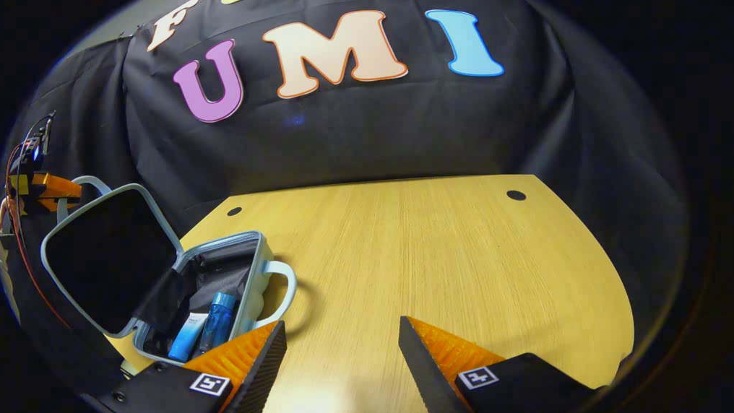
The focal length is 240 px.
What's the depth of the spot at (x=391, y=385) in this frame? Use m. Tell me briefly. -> The spot at (x=391, y=385) sits about 0.202 metres away.
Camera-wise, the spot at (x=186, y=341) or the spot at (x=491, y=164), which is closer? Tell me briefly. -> That's the spot at (x=186, y=341).
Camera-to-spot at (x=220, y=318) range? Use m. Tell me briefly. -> 0.274 metres, roughly.
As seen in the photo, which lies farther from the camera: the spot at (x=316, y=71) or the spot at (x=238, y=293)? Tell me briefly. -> the spot at (x=316, y=71)
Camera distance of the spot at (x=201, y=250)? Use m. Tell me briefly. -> Roughly 0.421 metres.
